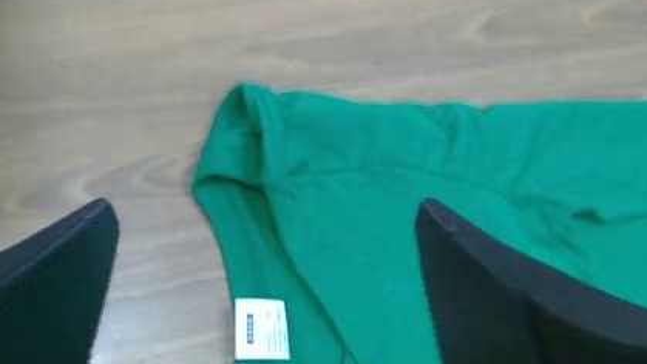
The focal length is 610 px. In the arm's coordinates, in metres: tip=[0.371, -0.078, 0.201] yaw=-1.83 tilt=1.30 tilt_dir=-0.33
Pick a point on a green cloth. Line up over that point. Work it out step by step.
Green cloth: at (643, 198)
Where the gripper would land: (183, 317)
Offset right in the image: about 0.311 m
Offset up in the image: about 0.089 m
Image right, in the arm's axes = (cos(yaw), sin(yaw)) = (cos(-1.83), sin(-1.83)) = (-0.256, -0.967)
Image up, in the arm's axes = (-sin(yaw), cos(yaw)) = (0.967, -0.256)
Move = offset right * image right + offset up * image up = 0.311 * (-0.256, -0.967) + 0.089 * (0.967, -0.256) = (0.006, -0.324) m
Goal = tip + move = (0.371, -0.078) + (0.006, -0.324) = (0.377, -0.402) m
Distance to move = sqrt(0.006^2 + (-0.324)^2) = 0.324 m
Already lined up (within 0.02 m)? 0.324 >= 0.02, so no
